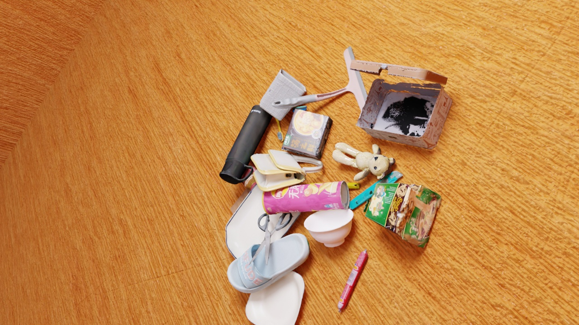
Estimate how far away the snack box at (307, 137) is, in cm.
112.3
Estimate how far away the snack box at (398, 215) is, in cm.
88.0
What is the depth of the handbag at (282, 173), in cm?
109.3
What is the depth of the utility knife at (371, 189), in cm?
97.7
